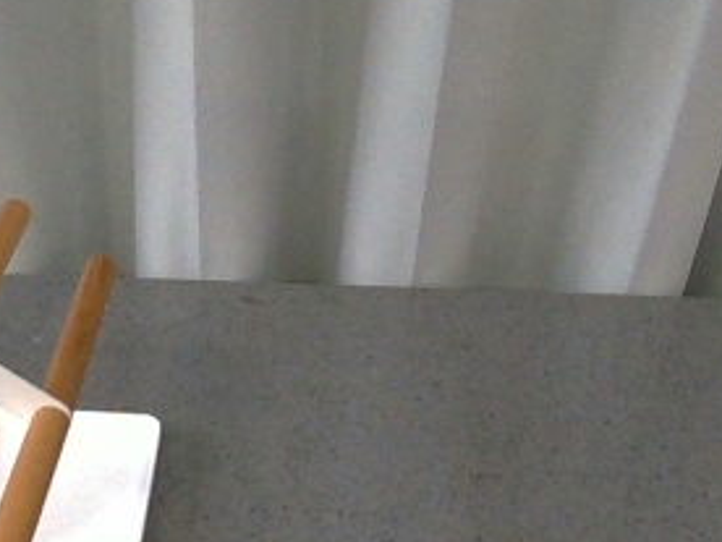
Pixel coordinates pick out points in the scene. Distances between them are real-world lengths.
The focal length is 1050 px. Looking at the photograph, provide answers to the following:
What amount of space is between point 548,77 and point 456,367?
20.1 centimetres

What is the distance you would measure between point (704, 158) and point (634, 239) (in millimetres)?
69

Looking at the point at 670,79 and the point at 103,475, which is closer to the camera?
the point at 103,475

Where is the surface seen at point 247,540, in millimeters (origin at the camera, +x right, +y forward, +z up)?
(-55, 495, -130)

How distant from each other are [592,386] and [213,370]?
0.756ft

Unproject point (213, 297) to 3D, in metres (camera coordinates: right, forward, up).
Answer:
(-0.101, 0.703, -0.018)

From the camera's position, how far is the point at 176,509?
20.05 inches

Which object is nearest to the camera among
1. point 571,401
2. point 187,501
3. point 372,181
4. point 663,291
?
point 187,501

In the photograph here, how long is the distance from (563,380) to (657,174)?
0.159 m

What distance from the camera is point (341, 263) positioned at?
2.434 ft

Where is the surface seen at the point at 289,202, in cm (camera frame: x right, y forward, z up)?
(-5.1, 73.0, 4.7)

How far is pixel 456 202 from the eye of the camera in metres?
0.718

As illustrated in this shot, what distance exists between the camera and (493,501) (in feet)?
1.775

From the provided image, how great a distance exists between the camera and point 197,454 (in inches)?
21.62

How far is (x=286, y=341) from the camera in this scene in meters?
0.659

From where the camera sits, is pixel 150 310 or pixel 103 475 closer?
pixel 103 475

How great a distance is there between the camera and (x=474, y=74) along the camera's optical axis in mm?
667

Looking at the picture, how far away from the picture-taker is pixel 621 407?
0.631 meters

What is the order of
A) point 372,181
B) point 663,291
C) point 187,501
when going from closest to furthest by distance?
point 187,501, point 372,181, point 663,291

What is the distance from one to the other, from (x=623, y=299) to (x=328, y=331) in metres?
0.218

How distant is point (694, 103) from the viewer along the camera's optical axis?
2.251 ft

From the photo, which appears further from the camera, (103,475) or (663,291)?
(663,291)

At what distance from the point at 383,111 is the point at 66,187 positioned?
22.5 cm
